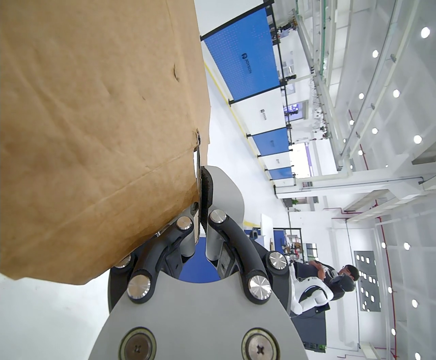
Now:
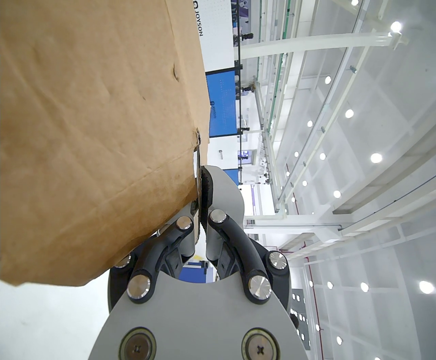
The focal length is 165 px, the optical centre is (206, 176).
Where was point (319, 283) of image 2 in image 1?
[393, 244]
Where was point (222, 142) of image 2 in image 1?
[264, 99]
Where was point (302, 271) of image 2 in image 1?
[373, 232]
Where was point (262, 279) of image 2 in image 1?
on the gripper
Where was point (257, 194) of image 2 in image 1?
[314, 153]
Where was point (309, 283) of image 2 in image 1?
[381, 245]
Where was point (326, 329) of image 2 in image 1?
[399, 291]
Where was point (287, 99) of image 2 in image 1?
[341, 27]
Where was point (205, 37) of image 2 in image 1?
out of view
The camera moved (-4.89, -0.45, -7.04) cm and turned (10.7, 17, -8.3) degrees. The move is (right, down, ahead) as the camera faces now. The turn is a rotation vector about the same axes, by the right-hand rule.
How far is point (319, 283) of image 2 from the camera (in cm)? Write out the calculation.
In image 1: (393, 244)
Lens distortion: too large to triangulate
Depth by eye ≈ 602.1 cm
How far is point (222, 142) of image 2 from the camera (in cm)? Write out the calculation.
In image 1: (264, 99)
Lens distortion: small
Without the rotation = (264, 99) rotated by (-10.7, -17, 8.3) degrees = (218, 142)
Parallax in x = 218 - 222 = -4 px, too small to triangulate
Depth by eye ≈ 396.3 cm
